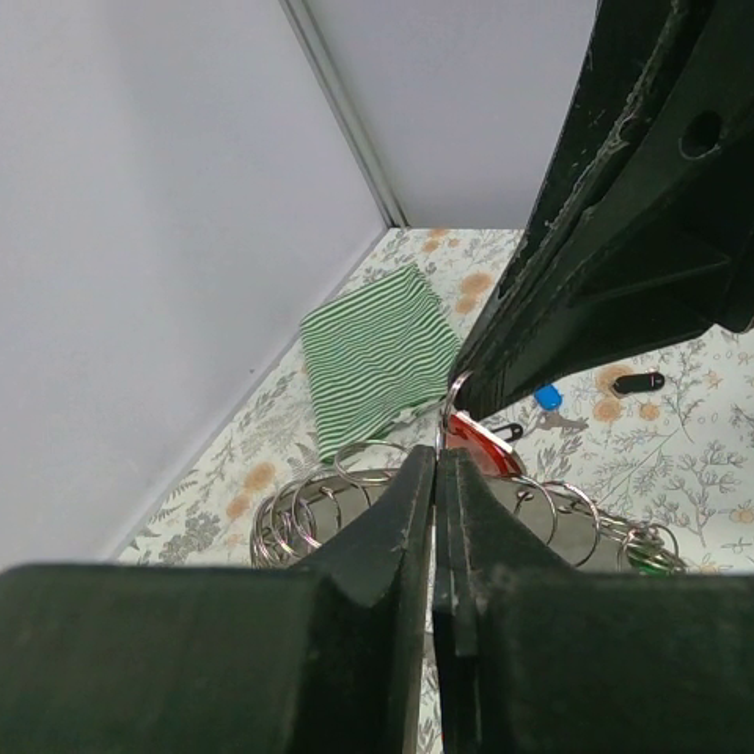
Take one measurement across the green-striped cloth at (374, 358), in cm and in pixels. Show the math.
Physical size ~ 18.7 cm
Edge pixels: (311, 388), (448, 325)
Apparent size = sqrt((448 - 311)**2 + (388 - 325)**2) = 151 px
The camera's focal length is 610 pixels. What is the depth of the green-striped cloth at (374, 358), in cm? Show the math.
Depth = focal length * physical size / apparent size = 610 * 18.7 / 151 = 75.5 cm
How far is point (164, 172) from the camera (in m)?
0.699
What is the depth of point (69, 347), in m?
0.646
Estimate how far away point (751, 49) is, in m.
0.117
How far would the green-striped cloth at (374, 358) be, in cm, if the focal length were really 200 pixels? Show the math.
Depth = focal length * physical size / apparent size = 200 * 18.7 / 151 = 24.8 cm
